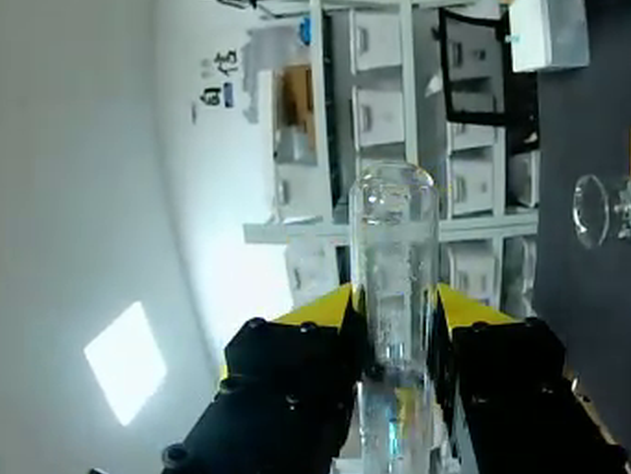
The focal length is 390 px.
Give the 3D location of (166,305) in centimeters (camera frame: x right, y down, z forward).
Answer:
(-107.4, 52.7, 264.8)

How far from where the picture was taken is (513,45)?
45.0cm

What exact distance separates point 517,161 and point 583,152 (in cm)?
157.3

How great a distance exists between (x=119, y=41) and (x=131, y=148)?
2.175ft

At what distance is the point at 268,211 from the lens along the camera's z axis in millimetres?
2533

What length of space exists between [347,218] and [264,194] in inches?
27.75

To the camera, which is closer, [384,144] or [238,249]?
[384,144]

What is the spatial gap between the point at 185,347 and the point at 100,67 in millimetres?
2024

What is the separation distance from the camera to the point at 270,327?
0.11 meters

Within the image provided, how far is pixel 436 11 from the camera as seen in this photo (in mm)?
1758

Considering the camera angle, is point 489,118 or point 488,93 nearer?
point 489,118

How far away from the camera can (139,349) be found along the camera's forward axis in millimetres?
2254

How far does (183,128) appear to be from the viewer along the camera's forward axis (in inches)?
97.06

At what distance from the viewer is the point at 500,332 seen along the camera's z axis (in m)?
0.09

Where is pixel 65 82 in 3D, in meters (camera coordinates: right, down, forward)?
(-1.345, -0.676, 1.606)

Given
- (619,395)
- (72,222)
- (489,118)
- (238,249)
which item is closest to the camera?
(619,395)

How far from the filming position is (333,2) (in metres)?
1.78

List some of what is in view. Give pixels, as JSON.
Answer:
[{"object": "tube", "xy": [395, 268]}]
